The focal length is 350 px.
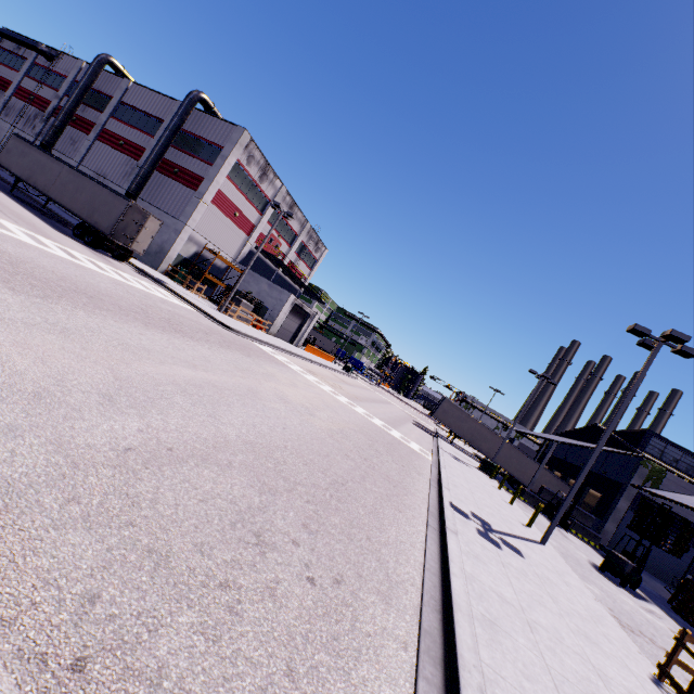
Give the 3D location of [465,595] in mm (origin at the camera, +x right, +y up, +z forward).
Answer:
(1996, -4183, 5832)

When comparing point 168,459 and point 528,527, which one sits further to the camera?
point 528,527

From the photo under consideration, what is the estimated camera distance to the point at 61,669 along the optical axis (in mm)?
2250

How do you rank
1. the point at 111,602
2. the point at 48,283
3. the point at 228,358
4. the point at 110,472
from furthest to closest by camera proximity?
1. the point at 228,358
2. the point at 48,283
3. the point at 110,472
4. the point at 111,602

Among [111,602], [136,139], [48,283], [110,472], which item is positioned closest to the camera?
[111,602]

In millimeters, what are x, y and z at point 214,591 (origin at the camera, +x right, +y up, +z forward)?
(-1326, -2442, 3465)

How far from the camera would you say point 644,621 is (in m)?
12.3

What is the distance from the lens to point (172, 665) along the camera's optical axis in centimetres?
264

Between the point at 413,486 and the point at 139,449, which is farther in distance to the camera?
the point at 413,486

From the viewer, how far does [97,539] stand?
3.27 meters

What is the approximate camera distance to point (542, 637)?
6.10 m

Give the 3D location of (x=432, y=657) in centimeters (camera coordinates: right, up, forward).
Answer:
(105, -383, 427)

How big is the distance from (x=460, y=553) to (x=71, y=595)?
7219 mm

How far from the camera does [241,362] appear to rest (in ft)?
50.0

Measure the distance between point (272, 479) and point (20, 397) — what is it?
12.9 ft

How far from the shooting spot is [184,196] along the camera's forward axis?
3147 centimetres

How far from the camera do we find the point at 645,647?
9.51 metres

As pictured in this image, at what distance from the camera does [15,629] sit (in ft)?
7.57

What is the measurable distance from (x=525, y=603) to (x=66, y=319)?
38.9ft

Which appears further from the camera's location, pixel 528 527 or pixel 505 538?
pixel 528 527

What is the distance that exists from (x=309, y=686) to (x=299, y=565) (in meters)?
1.53

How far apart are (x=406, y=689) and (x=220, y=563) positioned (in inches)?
93.9

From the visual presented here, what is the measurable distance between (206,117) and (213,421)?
35505mm
